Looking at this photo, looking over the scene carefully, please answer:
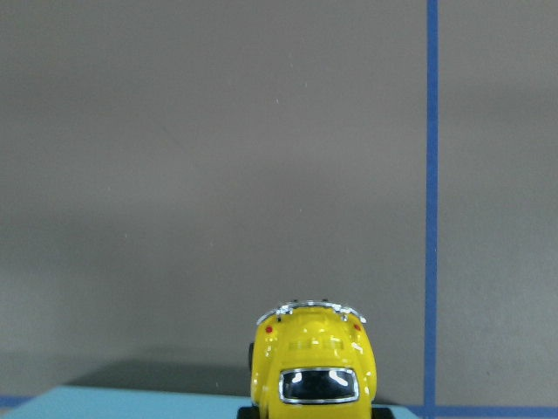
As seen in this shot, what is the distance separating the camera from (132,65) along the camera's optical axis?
0.353 meters

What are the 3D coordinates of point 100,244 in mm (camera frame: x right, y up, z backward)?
(-152, -31, -342)

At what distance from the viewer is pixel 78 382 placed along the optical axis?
1.102 feet

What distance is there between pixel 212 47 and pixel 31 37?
15.9cm

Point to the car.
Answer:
(313, 367)

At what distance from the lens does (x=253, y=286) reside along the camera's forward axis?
343mm

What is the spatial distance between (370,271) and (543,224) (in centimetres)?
15.8

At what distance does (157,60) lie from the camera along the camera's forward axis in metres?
0.354

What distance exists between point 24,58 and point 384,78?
316mm

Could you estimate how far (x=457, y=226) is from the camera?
35.0 centimetres

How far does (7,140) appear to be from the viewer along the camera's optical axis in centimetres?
34.8

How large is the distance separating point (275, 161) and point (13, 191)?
0.742 feet

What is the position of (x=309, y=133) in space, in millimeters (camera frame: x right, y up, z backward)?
(26, 65, -351)

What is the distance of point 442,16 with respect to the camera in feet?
1.175

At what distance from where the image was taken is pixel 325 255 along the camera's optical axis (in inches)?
13.61
